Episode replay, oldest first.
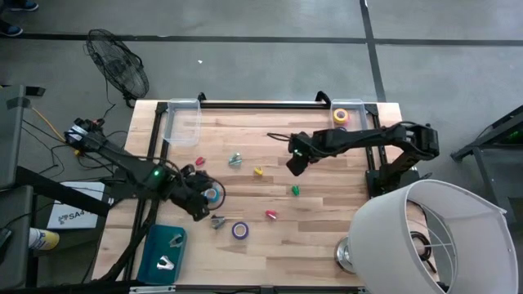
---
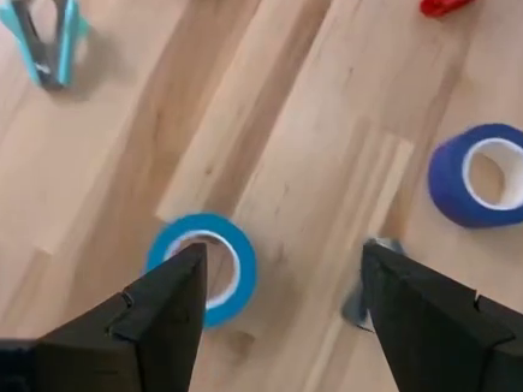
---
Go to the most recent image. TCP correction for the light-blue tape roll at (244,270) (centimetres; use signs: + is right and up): (-1, -5)
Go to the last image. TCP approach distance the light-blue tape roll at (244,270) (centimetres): 9
